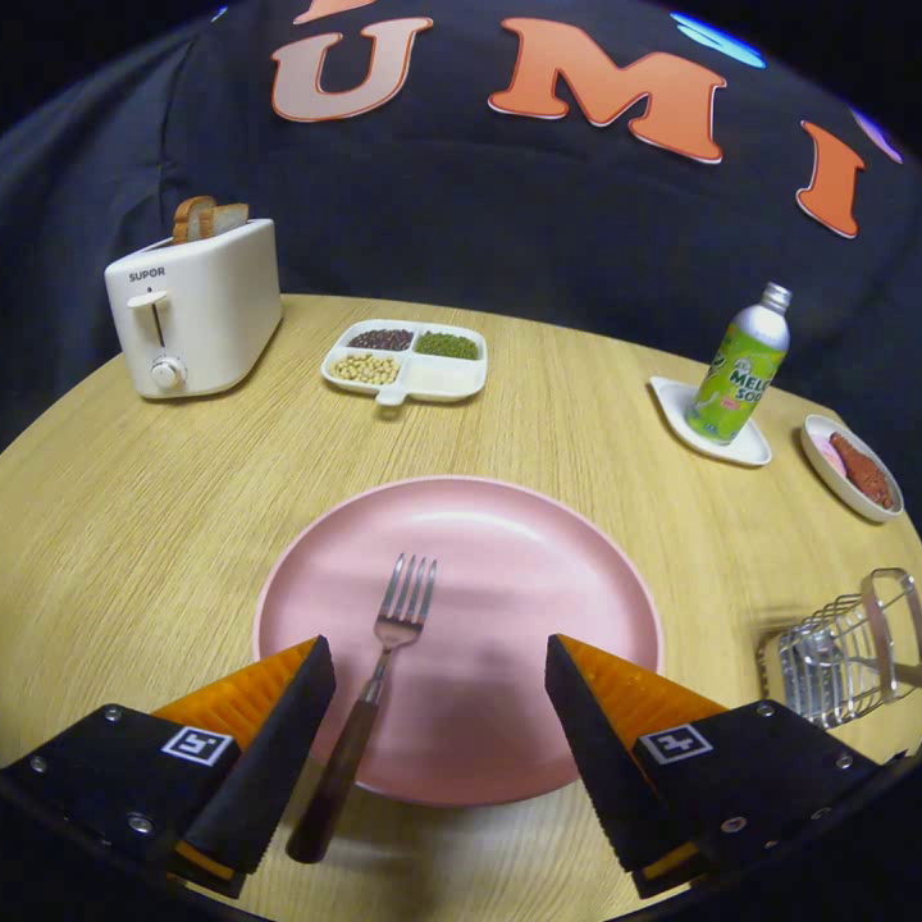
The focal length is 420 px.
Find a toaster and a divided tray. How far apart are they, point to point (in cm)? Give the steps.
Toaster: at (197, 313), depth ≈ 25.4 cm
Divided tray: at (452, 377), depth ≈ 37.6 cm
Gap in the image plane ≈ 19.7 cm
Depth gap = 37.6 − 25.4 = 12.2 cm
Total distance = √(gap in the image plane² + depth gap²) = √(19.7² + 12.2²) = 23.2 cm
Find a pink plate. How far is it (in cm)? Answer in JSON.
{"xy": [510, 576], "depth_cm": 23.0}
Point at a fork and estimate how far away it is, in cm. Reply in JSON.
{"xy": [369, 692], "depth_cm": 15.7}
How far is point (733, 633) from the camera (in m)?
0.210
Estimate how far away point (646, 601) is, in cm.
20.2
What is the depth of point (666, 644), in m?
0.204
